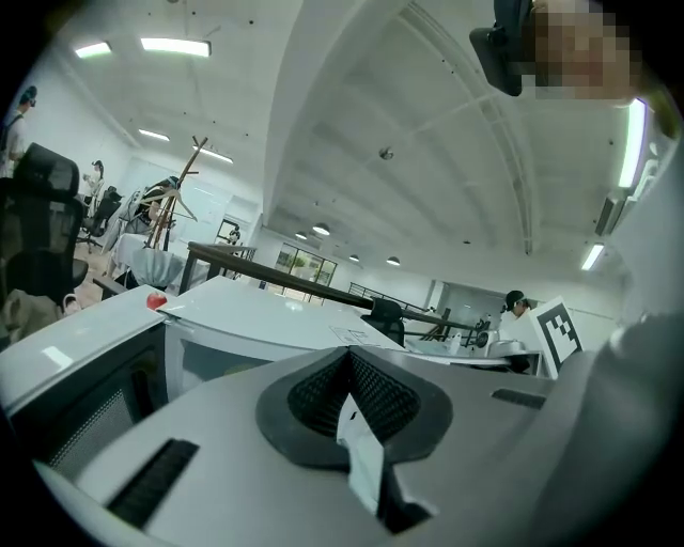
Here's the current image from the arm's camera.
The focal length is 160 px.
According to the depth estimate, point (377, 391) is 0.077 m from the camera.
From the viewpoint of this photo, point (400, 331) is 1.164 m away.
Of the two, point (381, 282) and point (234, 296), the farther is point (381, 282).
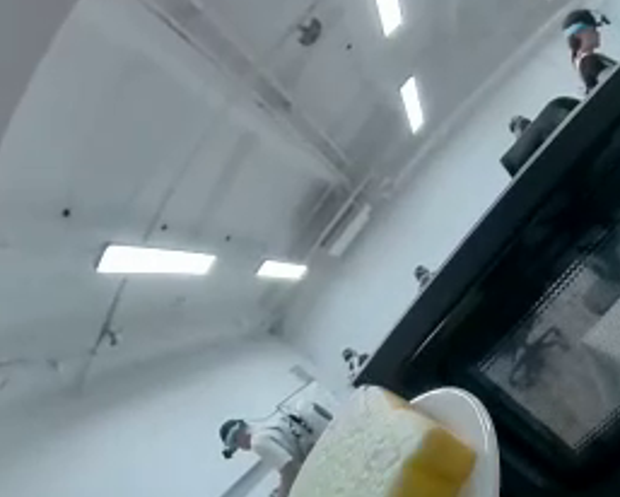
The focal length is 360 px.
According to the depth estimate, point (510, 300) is 0.206 m from the camera.
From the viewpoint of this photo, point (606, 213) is 0.175 m away.
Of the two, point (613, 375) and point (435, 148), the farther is point (435, 148).
